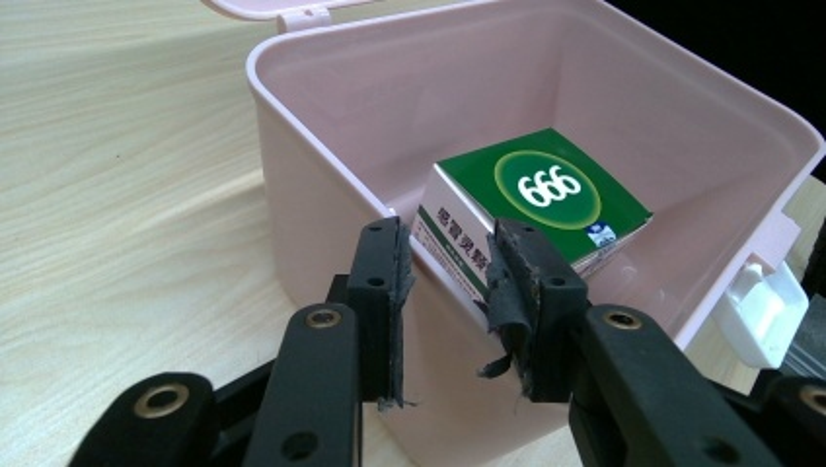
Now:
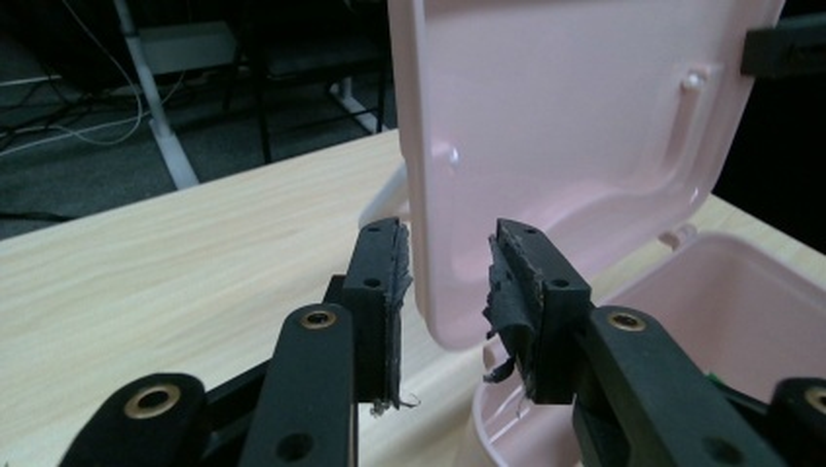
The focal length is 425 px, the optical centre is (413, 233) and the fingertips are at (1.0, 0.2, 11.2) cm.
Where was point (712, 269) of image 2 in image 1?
[541, 26]
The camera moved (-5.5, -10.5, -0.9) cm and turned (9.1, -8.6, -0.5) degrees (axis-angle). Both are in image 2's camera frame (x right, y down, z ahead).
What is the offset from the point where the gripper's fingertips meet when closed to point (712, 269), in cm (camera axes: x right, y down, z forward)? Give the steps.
In image 1: (541, 26)
Lens distortion: small
Without the rotation = (541, 26) rotated by (-9.1, 8.6, 0.5) degrees = (605, 96)
Parallax in y = 96 - 269 = -173 px
Pixels from centre = 96 - 233 = -137 px
Depth = (focal length * move down - pixels from centre * move ahead) / parallax = (425 * (-10.5) - (-137) * (-0.9)) / (-173) = (-4462.5 - 123.3) / (-173) = -4585.8 / (-173) = 26.5 cm
Right of the camera: about 18.9 cm
Down from the camera: about 2.3 cm
From the fingertips = (right, down, depth) - fingertips = (18.9, 2.3, 26.5) - (1.0, 0.2, 11.2) = (17.9, 2.1, 15.3) cm
Between the fingers? no
